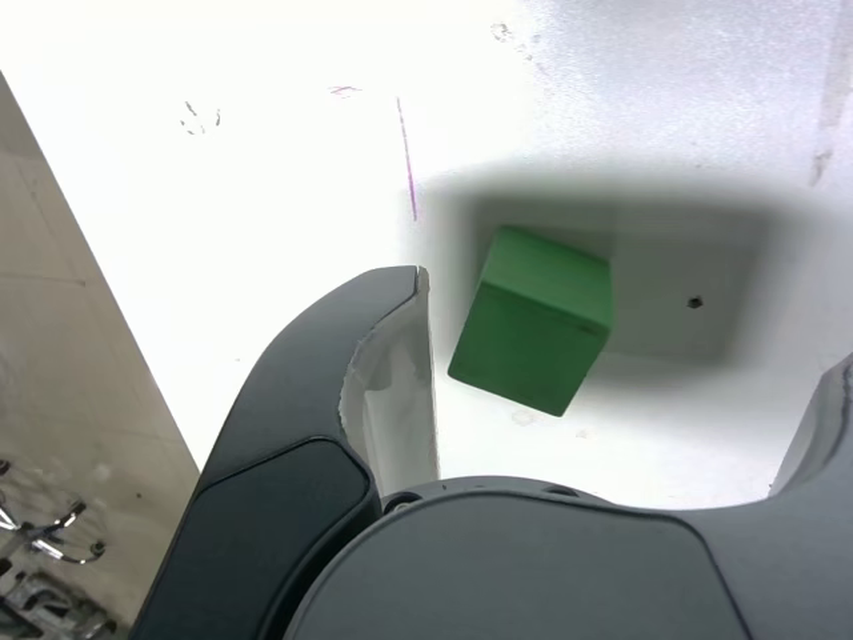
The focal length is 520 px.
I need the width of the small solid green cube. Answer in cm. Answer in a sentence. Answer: Side to side, the width of the small solid green cube is about 3.9 cm.
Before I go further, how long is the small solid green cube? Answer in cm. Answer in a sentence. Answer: The maximum extent of the small solid green cube is roughly 5.5 cm.
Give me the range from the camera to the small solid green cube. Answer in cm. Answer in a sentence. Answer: The camera sees the small solid green cube at a depth of 15.0 cm.
